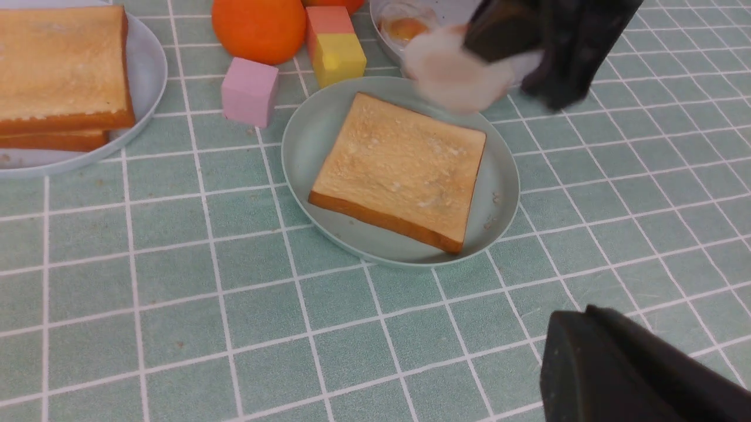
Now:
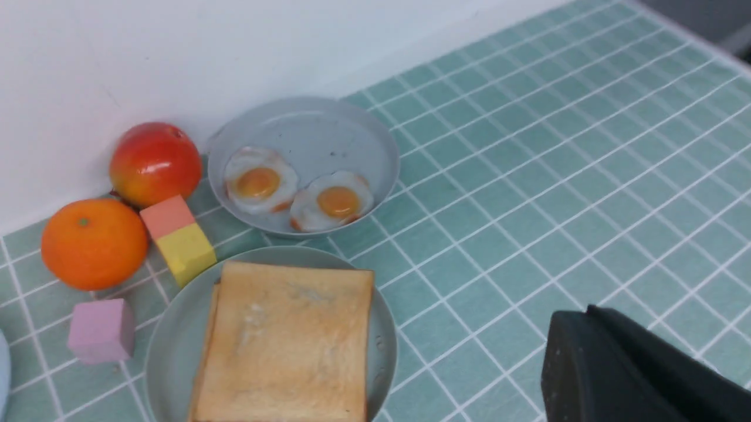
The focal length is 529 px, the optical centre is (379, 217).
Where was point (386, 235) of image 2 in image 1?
[519, 116]
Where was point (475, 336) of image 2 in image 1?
[588, 226]
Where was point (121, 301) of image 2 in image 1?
[276, 71]
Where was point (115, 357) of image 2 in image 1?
[254, 121]
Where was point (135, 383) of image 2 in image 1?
[266, 149]
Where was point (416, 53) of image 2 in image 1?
out of view
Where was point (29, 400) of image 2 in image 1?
[168, 127]
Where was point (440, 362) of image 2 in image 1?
[549, 234]
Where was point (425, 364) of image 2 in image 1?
[534, 231]
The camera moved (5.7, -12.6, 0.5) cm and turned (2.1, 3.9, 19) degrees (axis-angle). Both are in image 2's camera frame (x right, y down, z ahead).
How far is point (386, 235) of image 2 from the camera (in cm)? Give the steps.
In image 1: (519, 116)
Lens distortion: small
Without the rotation = (519, 116) rotated by (-2.1, -3.9, -19) degrees = (445, 104)
Disparity in y = 104 - 235 = -131 px
Pixels from centre = 104 - 217 = -113 px
Depth = (focal length * move down - pixels from centre * move ahead) / disparity = (529 * (-12.6) - (-113) * 0.5) / (-131) = (-6665.4 - (-56.5)) / (-131) = -6608.9 / (-131) = 50.4 cm
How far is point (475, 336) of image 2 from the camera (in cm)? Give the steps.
In image 1: (588, 226)
Lens distortion: small
Without the rotation = (588, 226) rotated by (-2.1, -3.9, -19) degrees = (543, 184)
Disparity in y = 184 - 336 = -152 px
Pixels from centre = 184 - 217 = -33 px
Depth = (focal length * move down - pixels from centre * move ahead) / disparity = (529 * (-12.6) - (-33) * 0.5) / (-152) = (-6665.4 - (-16.5)) / (-152) = -6648.9 / (-152) = 43.7 cm
